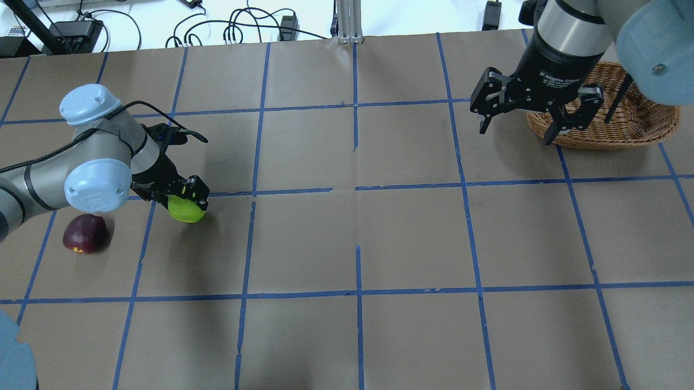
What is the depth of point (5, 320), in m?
0.247
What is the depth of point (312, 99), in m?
0.995
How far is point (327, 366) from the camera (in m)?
0.731
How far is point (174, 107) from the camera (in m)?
1.011
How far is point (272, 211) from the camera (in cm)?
87.1
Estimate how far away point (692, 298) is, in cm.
74.6
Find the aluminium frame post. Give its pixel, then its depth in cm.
(349, 12), 97.1 cm
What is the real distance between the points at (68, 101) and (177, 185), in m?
0.231
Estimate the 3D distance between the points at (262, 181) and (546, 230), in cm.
65.3
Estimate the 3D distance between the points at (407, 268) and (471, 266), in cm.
13.4
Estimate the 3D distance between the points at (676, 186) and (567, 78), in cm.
67.1
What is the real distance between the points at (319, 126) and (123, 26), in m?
0.847
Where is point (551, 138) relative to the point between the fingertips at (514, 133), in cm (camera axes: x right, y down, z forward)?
4.1, 1.2, -2.5
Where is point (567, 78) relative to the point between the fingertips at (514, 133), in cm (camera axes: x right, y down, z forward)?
-0.6, -3.6, -14.5
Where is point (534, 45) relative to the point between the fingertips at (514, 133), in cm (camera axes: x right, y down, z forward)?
-3.9, -7.4, -14.0
